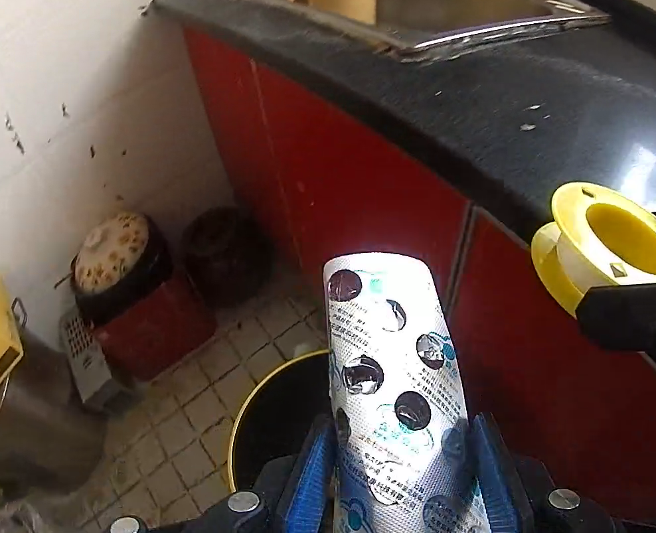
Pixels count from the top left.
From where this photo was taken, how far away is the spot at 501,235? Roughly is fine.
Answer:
0.28m.
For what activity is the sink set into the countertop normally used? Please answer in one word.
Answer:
Washing
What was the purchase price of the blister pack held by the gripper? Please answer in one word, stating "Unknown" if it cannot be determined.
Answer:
Unknown
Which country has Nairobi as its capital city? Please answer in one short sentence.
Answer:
Nairobi is the capital city of Kenya.
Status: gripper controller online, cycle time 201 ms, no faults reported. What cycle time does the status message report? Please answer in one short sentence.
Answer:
The reported cycle time is 201 ms.
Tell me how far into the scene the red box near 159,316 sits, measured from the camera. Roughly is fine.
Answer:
0.90m.
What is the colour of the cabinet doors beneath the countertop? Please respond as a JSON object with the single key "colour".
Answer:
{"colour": "red"}
